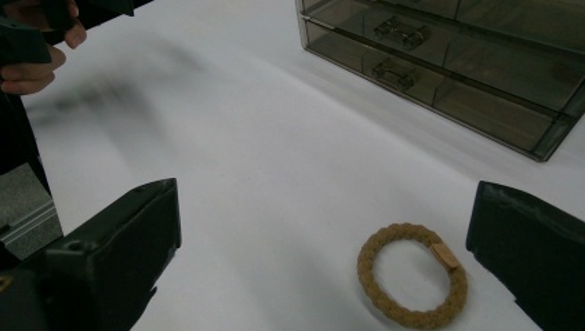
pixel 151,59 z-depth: 37 cm
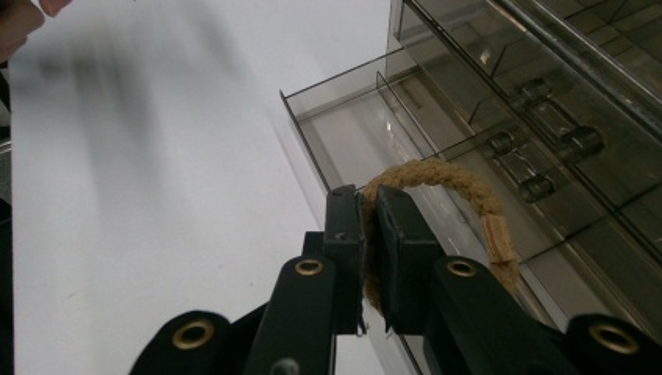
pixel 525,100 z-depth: 12 cm
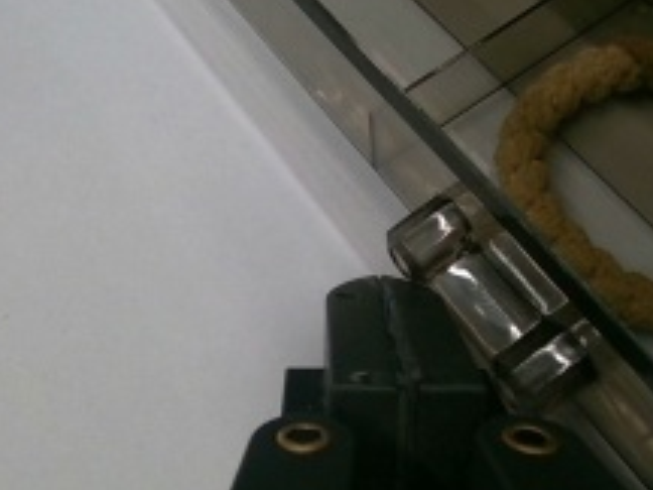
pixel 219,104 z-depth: 14 cm
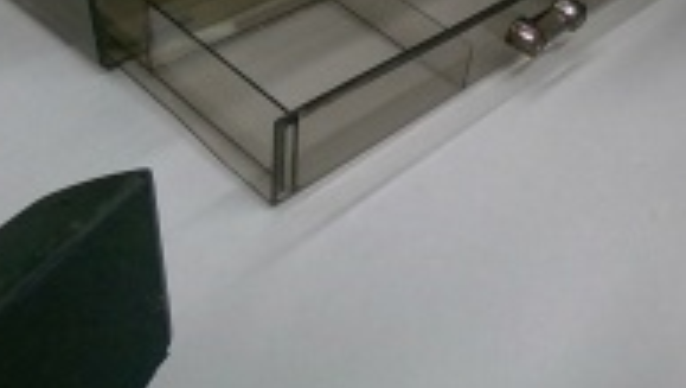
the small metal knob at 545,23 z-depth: 25 cm
